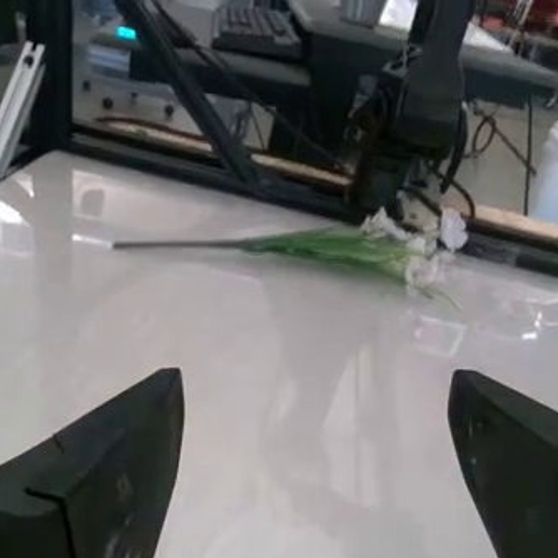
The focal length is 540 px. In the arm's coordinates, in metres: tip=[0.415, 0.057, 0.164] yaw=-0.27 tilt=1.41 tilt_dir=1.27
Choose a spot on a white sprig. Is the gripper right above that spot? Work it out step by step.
White sprig: pixel (371, 249)
Spot straight below the gripper: below the image
Offset right in the image: about 0.101 m
Offset up in the image: about 0.363 m
Image right, in the arm's axes = (cos(yaw), sin(yaw)) = (cos(-0.27), sin(-0.27)) = (0.964, -0.267)
Image up, in the arm's axes = (-sin(yaw), cos(yaw)) = (0.267, 0.964)
Move = offset right * image right + offset up * image up = 0.101 * (0.964, -0.267) + 0.363 * (0.267, 0.964) = (0.194, 0.323) m
Goal = tip + move = (0.415, 0.057) + (0.194, 0.323) = (0.609, 0.380) m
Distance to move = sqrt(0.194^2 + 0.323^2) = 0.377 m
Lined up (within 0.02 m)? 0.377 >= 0.02, so no
